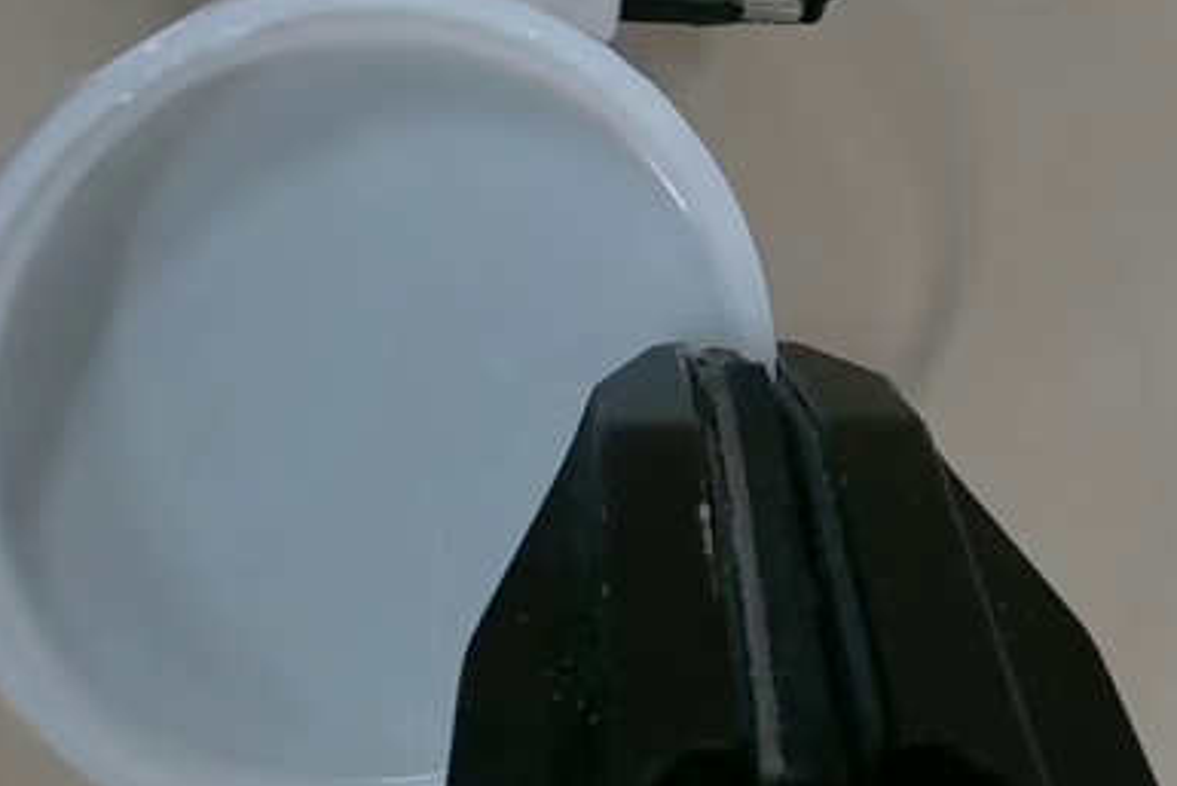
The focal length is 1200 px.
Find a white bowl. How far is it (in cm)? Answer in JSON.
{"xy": [276, 322], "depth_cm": 10.6}
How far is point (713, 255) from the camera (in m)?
0.10
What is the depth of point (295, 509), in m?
0.11
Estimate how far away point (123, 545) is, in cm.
10.0
